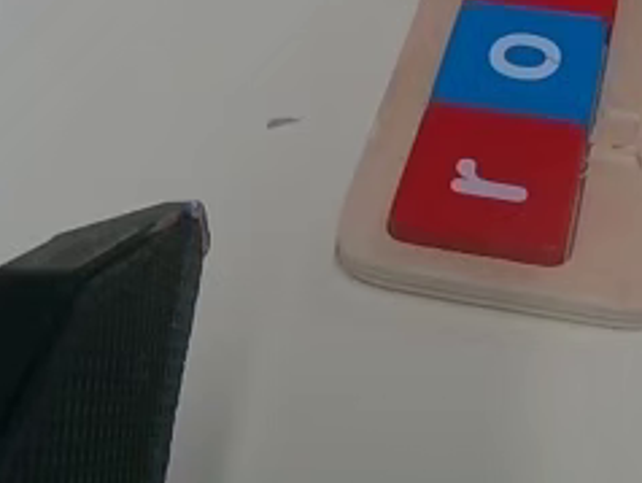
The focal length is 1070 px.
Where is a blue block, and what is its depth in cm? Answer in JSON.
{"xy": [516, 60], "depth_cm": 19.4}
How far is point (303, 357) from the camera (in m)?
0.167
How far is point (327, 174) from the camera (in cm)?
19.2
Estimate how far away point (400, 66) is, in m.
0.202
